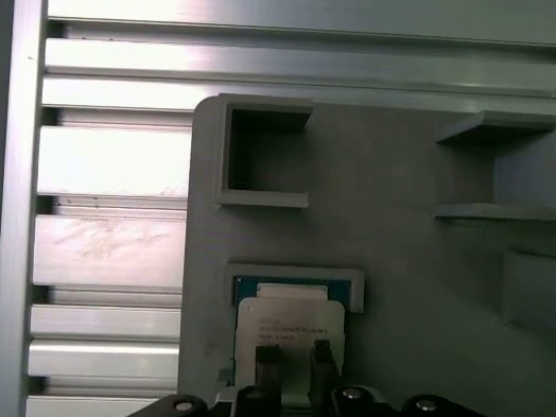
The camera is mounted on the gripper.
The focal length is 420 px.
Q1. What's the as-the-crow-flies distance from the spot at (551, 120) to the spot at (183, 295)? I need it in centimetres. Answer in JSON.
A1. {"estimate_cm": 15.8}

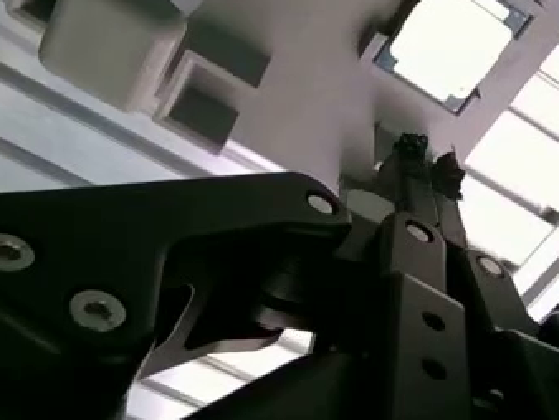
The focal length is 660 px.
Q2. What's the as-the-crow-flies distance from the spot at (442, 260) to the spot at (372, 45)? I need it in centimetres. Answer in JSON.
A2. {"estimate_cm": 19.6}

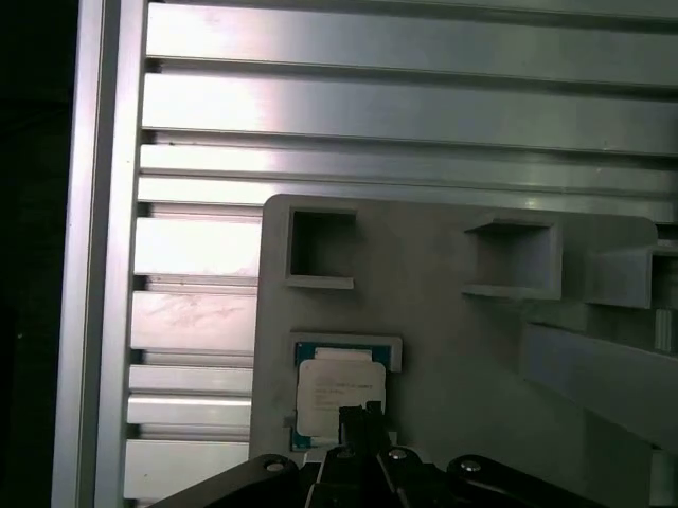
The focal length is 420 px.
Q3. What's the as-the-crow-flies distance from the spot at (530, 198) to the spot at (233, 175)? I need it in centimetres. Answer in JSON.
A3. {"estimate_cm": 16.7}

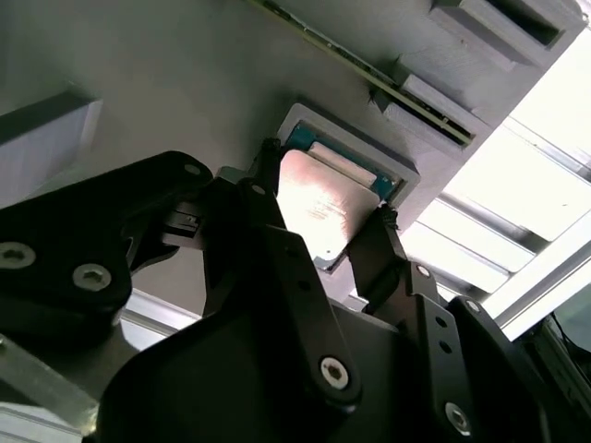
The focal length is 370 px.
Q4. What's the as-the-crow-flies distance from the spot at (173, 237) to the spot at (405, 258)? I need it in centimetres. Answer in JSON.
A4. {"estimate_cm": 7.7}

